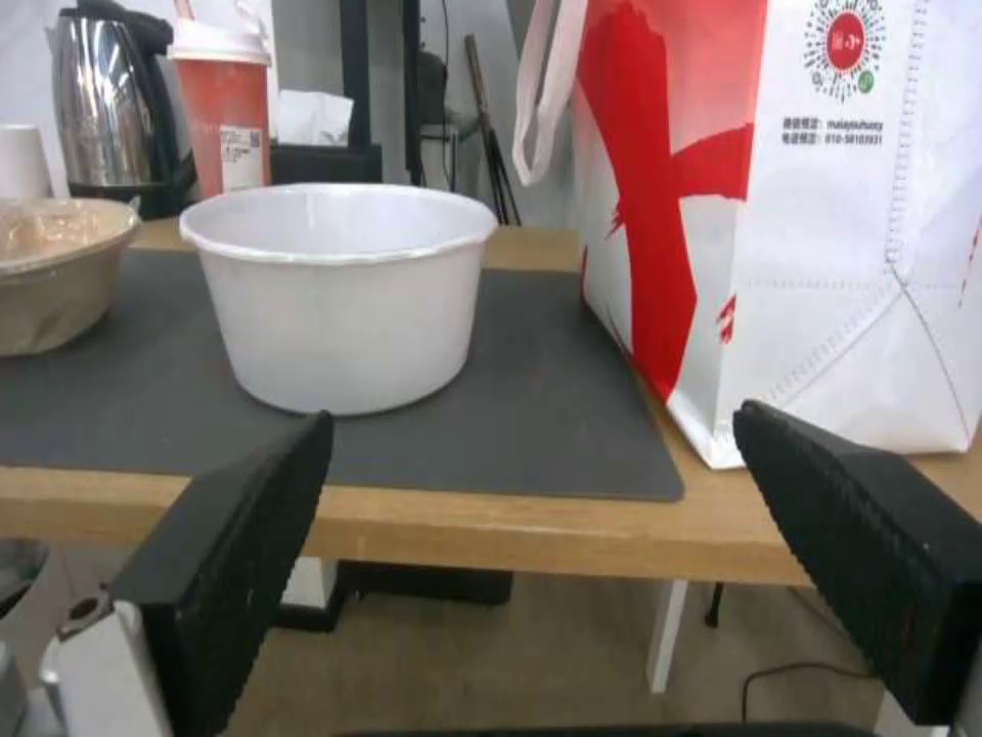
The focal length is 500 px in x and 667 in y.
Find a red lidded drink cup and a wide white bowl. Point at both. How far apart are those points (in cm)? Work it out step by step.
Red lidded drink cup: at (221, 106), depth ~ 45.8 cm
Wide white bowl: at (343, 292), depth ~ 30.2 cm
Offset across the image ~ 22.0 cm
Depth offset = 45.8 - 30.2 = 15.6 cm
Distance = sqrt(offset across the image**2 + depth offset**2) = sqrt(22.0**2 + 15.6**2) = 27.0 cm
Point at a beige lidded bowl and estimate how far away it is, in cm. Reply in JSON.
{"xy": [57, 268], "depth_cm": 36.6}
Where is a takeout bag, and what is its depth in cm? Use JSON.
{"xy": [798, 206], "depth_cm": 28.6}
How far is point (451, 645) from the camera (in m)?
1.198
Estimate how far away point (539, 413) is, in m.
0.372
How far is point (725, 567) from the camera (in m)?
0.282
